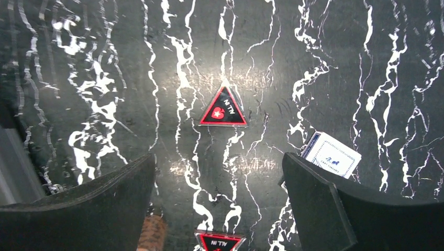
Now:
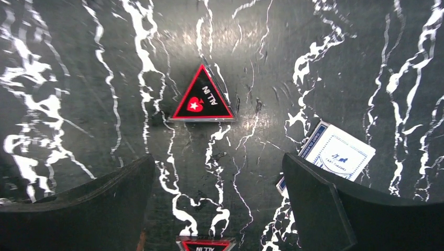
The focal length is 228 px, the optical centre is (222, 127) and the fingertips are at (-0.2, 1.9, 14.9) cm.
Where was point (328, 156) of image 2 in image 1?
[322, 159]
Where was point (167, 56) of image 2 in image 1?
[199, 77]
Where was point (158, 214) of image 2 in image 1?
[180, 207]
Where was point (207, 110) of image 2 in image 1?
[227, 117]
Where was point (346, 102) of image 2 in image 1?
[335, 117]
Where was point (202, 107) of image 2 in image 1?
[223, 115]
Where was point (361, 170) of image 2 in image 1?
[351, 174]
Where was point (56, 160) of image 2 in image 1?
[105, 153]
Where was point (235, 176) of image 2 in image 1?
[247, 175]
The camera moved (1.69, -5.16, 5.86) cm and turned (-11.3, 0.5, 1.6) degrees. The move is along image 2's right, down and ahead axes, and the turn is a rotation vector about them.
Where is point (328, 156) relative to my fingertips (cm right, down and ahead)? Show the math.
Same point in image 1: (322, 159)
Lens distortion: small
With the camera's turn undone = (322, 159) rotated by (11.3, -0.5, -1.6) degrees = (319, 111)
Disparity in y = 111 - 156 = -45 px
Pixels from centre = 111 - 127 = -16 px
Depth = (focal length · move down - pixels from centre · move ahead) / disparity = (228 · (-5.16) - (-16) · 5.86) / (-45) = (-1176.48 - (-93.76)) / (-45) = -1082.72 / (-45) = 24.1 cm
Right of the camera = (x - centre x) · depth / focal length = (328 - 222) · 24.1 / 228 = 11.2 cm
Down from the camera = (y - centre y) · depth / focal length = (156 - 127) · 24.1 / 228 = 3.1 cm
From the fingertips = (right, down, depth) - fingertips = (11.2, 3.1, 24.1) - (-0.2, 1.9, 14.9) = (11.4, 1.2, 9.2) cm
Is that point where the fingertips would close? no
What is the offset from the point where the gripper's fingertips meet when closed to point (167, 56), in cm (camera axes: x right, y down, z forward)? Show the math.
Same point in image 1: (199, 77)
Lens distortion: small
With the camera's turn undone = (199, 77) rotated by (11.3, -0.5, -1.6) degrees = (193, 28)
Disparity in y = 28 - 56 = -28 px
Pixels from centre = 28 - 127 = -99 px
Depth = (focal length · move down - pixels from centre · move ahead) / disparity = (228 · (-5.16) - (-99) · 5.86) / (-28) = (-1176.48 - (-580.14)) / (-28) = -596.34 / (-28) = 21.3 cm
Right of the camera = (x - centre x) · depth / focal length = (167 - 222) · 21.3 / 228 = -5.1 cm
Down from the camera = (y - centre y) · depth / focal length = (56 - 127) · 21.3 / 228 = -6.6 cm
From the fingertips = (right, down, depth) - fingertips = (-5.1, -6.6, 21.3) - (-0.2, 1.9, 14.9) = (-4.9, -8.5, 6.4) cm
Is that point where the fingertips would close? no
